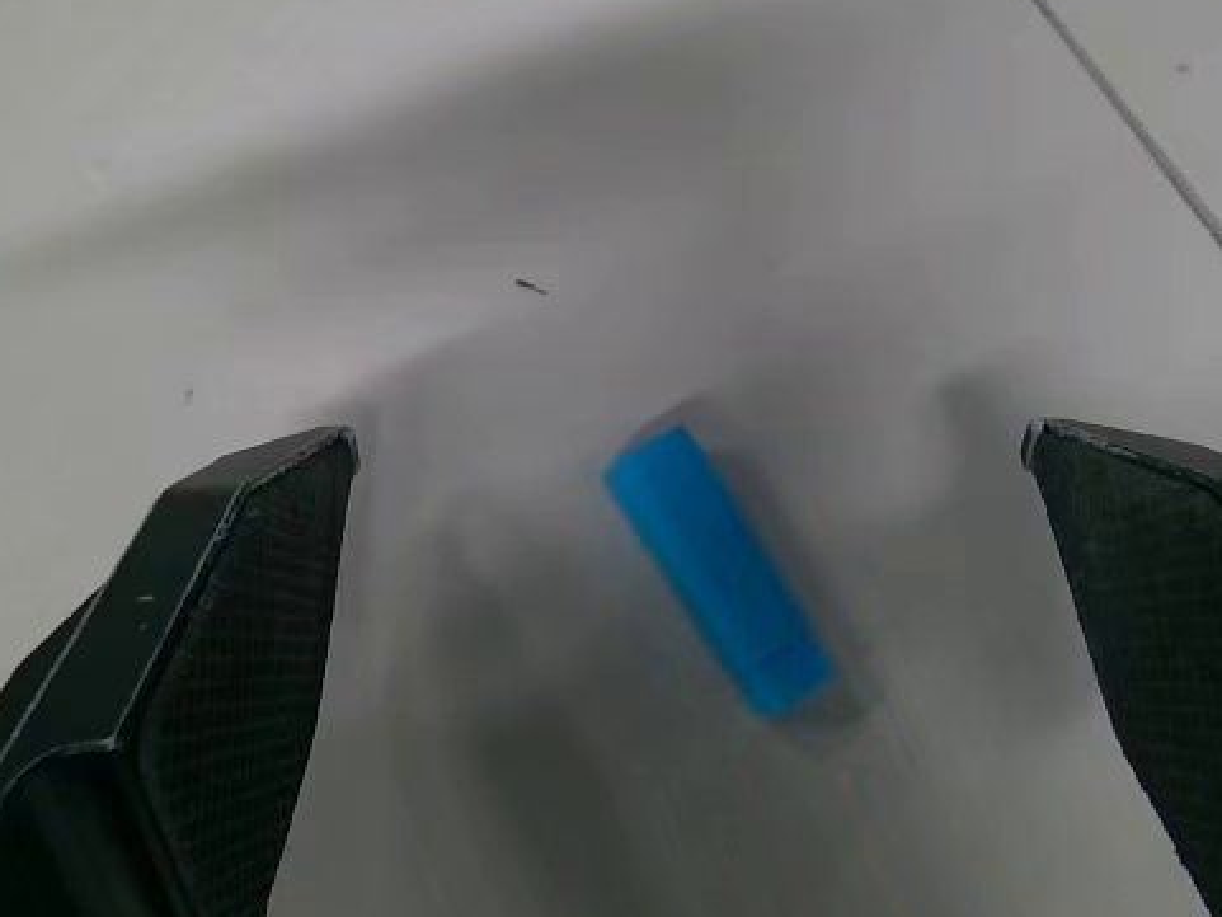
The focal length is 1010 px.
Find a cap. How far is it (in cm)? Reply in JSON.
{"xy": [720, 570], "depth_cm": 11.1}
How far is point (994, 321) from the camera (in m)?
0.134
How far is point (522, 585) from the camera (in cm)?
11.3
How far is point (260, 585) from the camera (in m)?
0.075
